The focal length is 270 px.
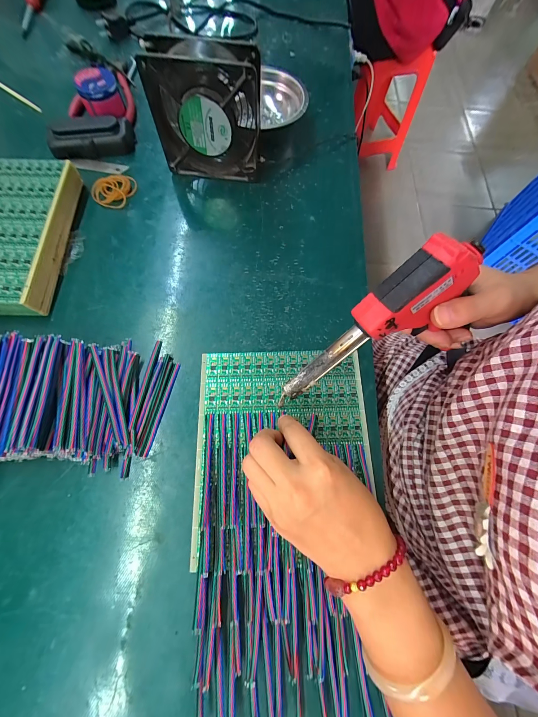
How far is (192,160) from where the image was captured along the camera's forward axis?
36.2 cm

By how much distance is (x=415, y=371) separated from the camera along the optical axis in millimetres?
393

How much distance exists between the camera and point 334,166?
0.395 metres

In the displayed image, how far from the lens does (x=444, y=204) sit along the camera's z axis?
140.4cm

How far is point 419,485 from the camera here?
0.996 feet

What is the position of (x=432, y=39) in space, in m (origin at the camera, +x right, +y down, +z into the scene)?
(0.608, -1.188, 1.019)

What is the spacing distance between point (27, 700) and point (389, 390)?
18.34 inches

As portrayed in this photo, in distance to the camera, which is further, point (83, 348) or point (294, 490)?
point (83, 348)

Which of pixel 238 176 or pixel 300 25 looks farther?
pixel 300 25

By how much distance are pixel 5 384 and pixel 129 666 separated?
0.244 m

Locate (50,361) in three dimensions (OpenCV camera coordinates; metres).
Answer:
(-0.196, 0.002, 0.245)

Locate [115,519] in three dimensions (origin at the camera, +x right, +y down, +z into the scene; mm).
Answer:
(-136, 142, 242)

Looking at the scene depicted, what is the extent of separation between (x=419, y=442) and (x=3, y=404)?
1.339ft

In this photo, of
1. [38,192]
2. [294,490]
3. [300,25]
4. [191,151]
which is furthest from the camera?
[300,25]

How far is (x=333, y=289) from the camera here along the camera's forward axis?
0.326 meters

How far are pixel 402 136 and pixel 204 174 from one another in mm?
1491

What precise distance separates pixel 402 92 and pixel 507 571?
227.1cm

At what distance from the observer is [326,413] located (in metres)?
0.274

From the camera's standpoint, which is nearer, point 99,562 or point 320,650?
point 320,650

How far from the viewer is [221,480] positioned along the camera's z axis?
25.3 cm

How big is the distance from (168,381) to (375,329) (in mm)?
205

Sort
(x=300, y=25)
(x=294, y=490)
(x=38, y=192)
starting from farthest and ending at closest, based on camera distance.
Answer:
(x=300, y=25) → (x=38, y=192) → (x=294, y=490)

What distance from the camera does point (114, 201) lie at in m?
0.351
